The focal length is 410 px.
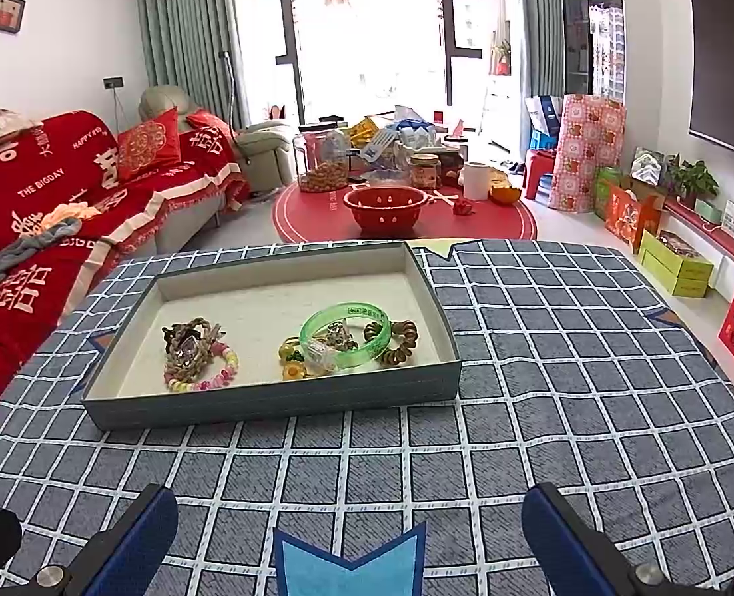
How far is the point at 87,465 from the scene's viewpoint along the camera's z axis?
0.238 meters

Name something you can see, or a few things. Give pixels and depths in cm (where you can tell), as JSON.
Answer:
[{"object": "beaded bracelet", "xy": [202, 375]}, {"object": "checked cloth", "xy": [559, 397], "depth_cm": 28.3}, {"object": "brown coiled band", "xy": [406, 345]}, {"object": "green bangle", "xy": [344, 335]}, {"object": "grey tray", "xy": [286, 393], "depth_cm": 26.7}]

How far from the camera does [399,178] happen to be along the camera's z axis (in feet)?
3.955

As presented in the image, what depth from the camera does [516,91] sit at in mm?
3000

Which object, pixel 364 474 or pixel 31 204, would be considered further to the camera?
pixel 31 204

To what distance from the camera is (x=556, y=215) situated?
2314 mm

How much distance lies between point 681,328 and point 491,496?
31.7cm

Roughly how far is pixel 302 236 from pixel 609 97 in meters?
2.486

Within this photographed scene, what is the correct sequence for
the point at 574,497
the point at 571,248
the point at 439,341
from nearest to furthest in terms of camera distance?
the point at 574,497
the point at 439,341
the point at 571,248

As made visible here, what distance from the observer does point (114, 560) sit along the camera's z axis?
56 mm

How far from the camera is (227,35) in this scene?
271.1cm

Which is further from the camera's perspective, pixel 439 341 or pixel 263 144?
pixel 263 144

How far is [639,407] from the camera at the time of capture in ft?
0.877

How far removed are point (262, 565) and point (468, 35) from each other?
200.79 inches

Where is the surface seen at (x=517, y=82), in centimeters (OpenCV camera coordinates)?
(125.5, -185.9, 295.3)

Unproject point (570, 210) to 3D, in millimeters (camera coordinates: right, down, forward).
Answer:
(1291, -604, 2367)

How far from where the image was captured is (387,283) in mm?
439

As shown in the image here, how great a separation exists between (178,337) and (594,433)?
34.9 cm
